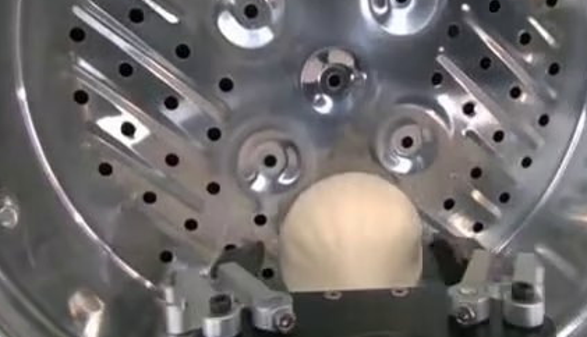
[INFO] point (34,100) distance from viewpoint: 8 inches
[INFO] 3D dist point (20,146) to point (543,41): 10 inches
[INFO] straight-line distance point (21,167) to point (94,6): 3 inches
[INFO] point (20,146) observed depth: 8 inches
